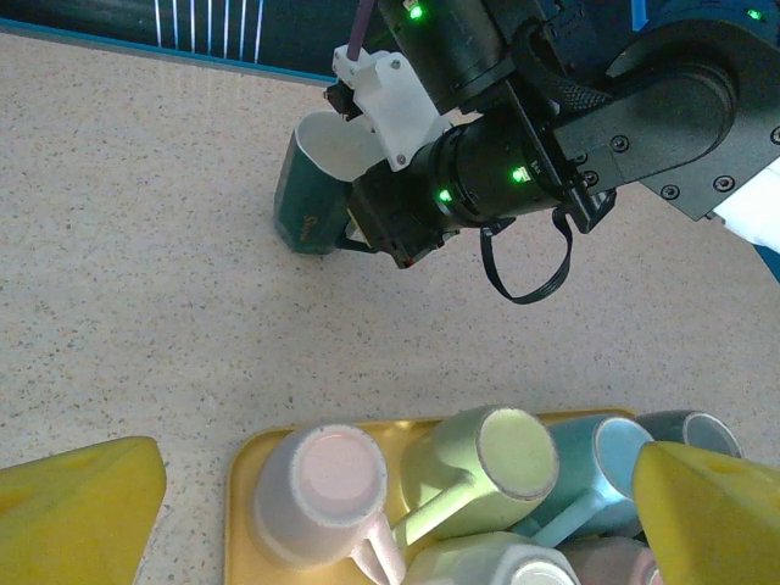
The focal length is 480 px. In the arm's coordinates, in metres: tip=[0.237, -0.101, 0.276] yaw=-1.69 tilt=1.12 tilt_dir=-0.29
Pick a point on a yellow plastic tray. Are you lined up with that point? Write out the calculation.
Yellow plastic tray: pixel (250, 566)
Going straight down, the gripper lands at: (258, 574)
Offset right in the picture ≈ -0.006 m
Offset up in the picture ≈ 0.004 m
Picture right, in the arm's axes = (cos(yaw), sin(yaw)) = (cos(-1.69), sin(-1.69)) = (-0.119, -0.993)
Picture up, in the arm's axes = (-sin(yaw), cos(yaw)) = (0.993, -0.119)
Move = offset right × picture right + offset up × picture up = -0.006 × (-0.119, -0.993) + 0.004 × (0.993, -0.119) = (0.005, 0.005) m
Goal = tip + move = (0.237, -0.101) + (0.005, 0.005) = (0.242, -0.096) m
Length of the move = √(0.005² + 0.005²) = 0.007 m
Lined up (within 0.02 m)? 0.007 < 0.02, so yes
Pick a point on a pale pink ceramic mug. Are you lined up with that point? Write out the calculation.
Pale pink ceramic mug: pixel (321, 490)
Going straight down, the gripper lands at: (258, 574)
Offset right in the picture ≈ 0.015 m
Offset up in the picture ≈ 0.031 m
Picture right, in the arm's axes = (cos(yaw), sin(yaw)) = (cos(-1.69), sin(-1.69)) = (-0.119, -0.993)
Picture up, in the arm's axes = (-sin(yaw), cos(yaw)) = (0.993, -0.119)
Move = offset right × picture right + offset up × picture up = 0.015 × (-0.119, -0.993) + 0.031 × (0.993, -0.119) = (0.029, -0.019) m
Goal = tip + move = (0.237, -0.101) + (0.029, -0.019) = (0.266, -0.120) m
Length of the move = √(0.029² + (-0.019)²) = 0.035 m
Lined up (within 0.02 m)? 0.035 ≥ 0.02, so no
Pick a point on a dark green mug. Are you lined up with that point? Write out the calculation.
Dark green mug: pixel (332, 151)
Going straight down, the gripper lands at: (258, 574)
Offset right in the picture ≈ 0.000 m
Offset up in the picture ≈ 0.285 m
Picture right, in the arm's axes = (cos(yaw), sin(yaw)) = (cos(-1.69), sin(-1.69)) = (-0.119, -0.993)
Picture up, in the arm's axes = (-sin(yaw), cos(yaw)) = (0.993, -0.119)
Move = offset right × picture right + offset up × picture up = 0.000 × (-0.119, -0.993) + 0.285 × (0.993, -0.119) = (0.283, -0.034) m
Goal = tip + move = (0.237, -0.101) + (0.283, -0.034) = (0.520, -0.135) m
Length of the move = √(0.283² + (-0.034)²) = 0.285 m
Lined up (within 0.02 m)? 0.285 ≥ 0.02, so no
